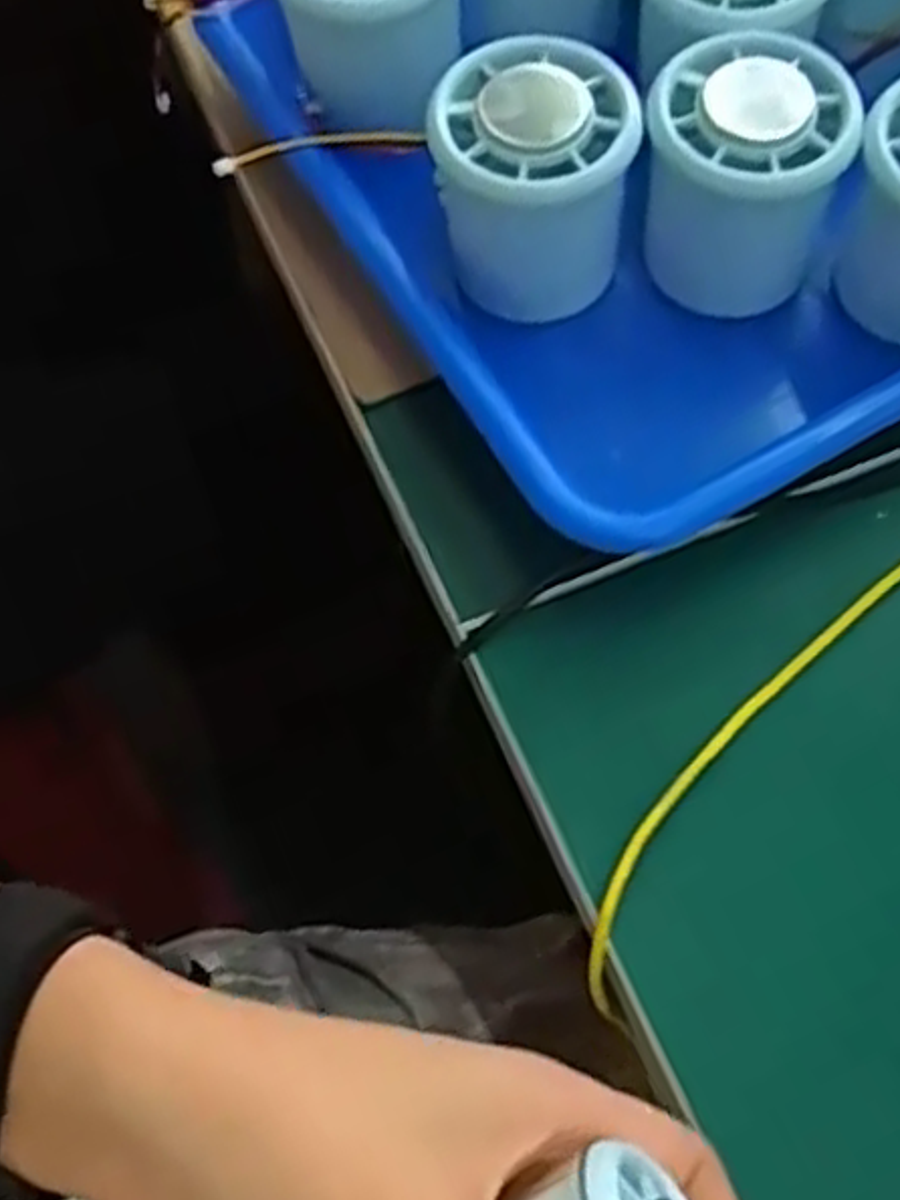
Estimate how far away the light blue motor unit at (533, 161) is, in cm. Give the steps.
Edges: (537, 34), (537, 324)
Actual size ≈ 8.3 cm
Size in the image = 324 - 34 = 290 px
Focal length ≈ 1290 px
Depth = focal length · actual size / size in the image = 1290 · 8.3 / 290 = 36.9 cm
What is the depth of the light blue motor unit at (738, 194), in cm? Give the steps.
Edges: (751, 32), (751, 318)
Actual size ≈ 8.2 cm
Size in the image = 318 - 32 = 286 px
Depth = focal length · actual size / size in the image = 1290 · 8.2 / 286 = 37.0 cm
